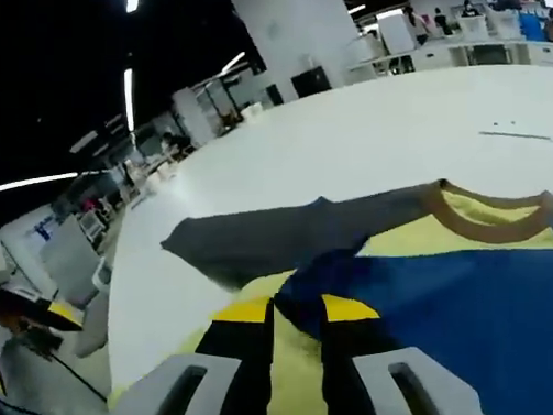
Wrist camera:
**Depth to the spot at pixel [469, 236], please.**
~0.133 m

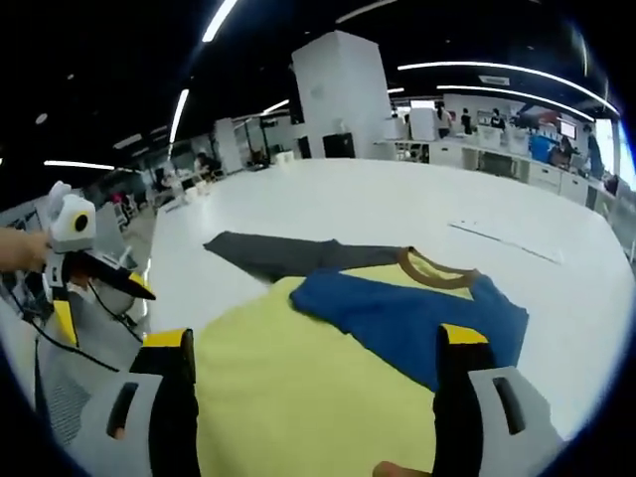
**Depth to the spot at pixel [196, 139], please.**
~5.052 m

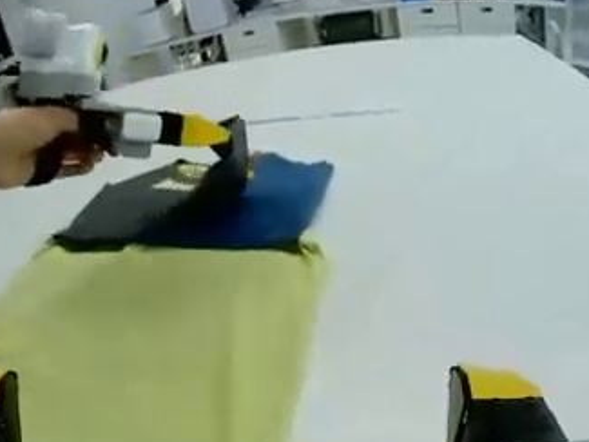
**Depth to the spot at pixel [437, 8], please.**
~1.969 m

